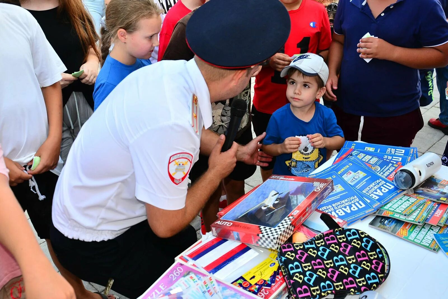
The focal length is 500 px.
- For the backpack located at 333,263, is its width over 0.13 meters?
- yes
- How long is the traffic rules booklet located at 356,190 please? A rough figure will do. Reply in plain English.
- Measured along its longest side, the traffic rules booklet located at 356,190 is about 0.3 meters.
- How long is the magazine located at 381,151, as best you can tell? A rough figure will do. Reply in plain English.
- The object referred to as the magazine located at 381,151 is roughly 0.3 meters long.
- I'd like to know the distance between the traffic rules booklet located at 356,190 and the red puzzle box located at 271,210. A rough figure will do. Reply in plain English.
- Straight-line distance, the traffic rules booklet located at 356,190 to the red puzzle box located at 271,210: 0.4 meters.
- For a two-finger grasp, how wide is the traffic rules booklet located at 356,190? A rough figure will do. Reply in plain English.
- Side to side, the width of the traffic rules booklet located at 356,190 is about 0.2 meters.
- At what distance from the camera does the brochure located at 409,231 appear? A rough figure will do. Reply in plain English.
- From the lens, the brochure located at 409,231 is about 1.5 meters away.
- So how far away from us is the magazine located at 381,151 in this picture? A rough figure will do. Reply in plain English.
- The range from the camera to the magazine located at 381,151 is 1.9 meters.
